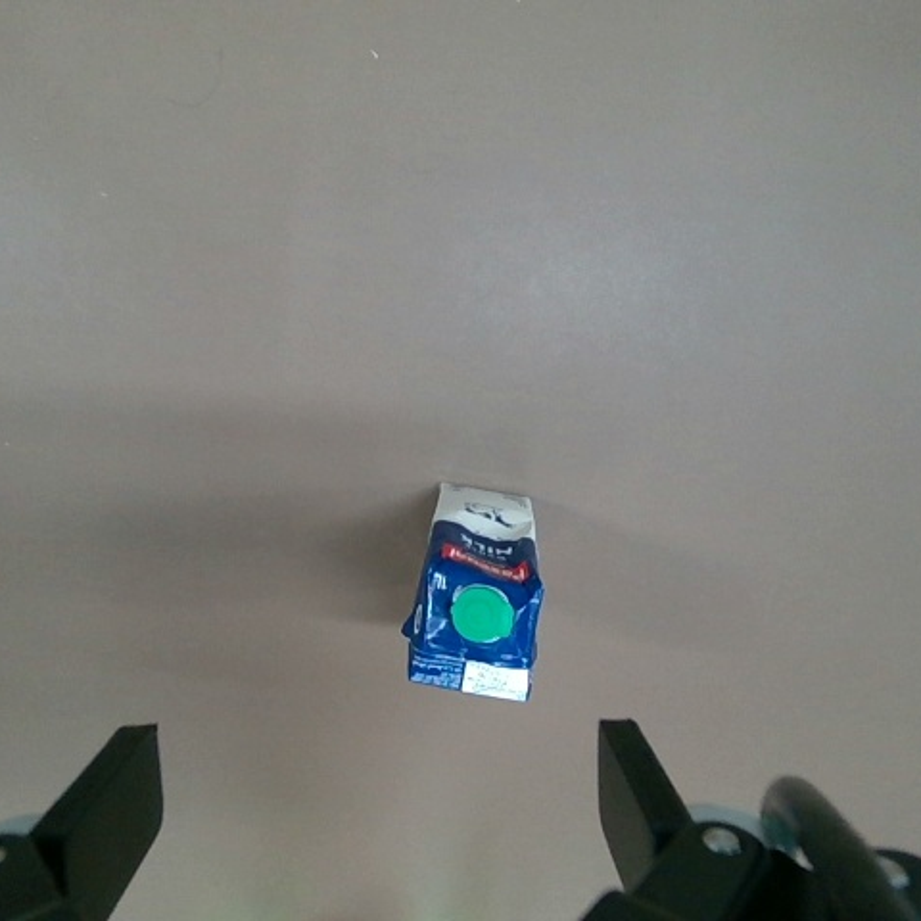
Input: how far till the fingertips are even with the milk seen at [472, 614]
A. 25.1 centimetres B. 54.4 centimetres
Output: A. 25.1 centimetres
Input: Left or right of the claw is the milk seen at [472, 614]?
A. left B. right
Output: B. right
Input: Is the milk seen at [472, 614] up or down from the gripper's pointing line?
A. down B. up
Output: A. down
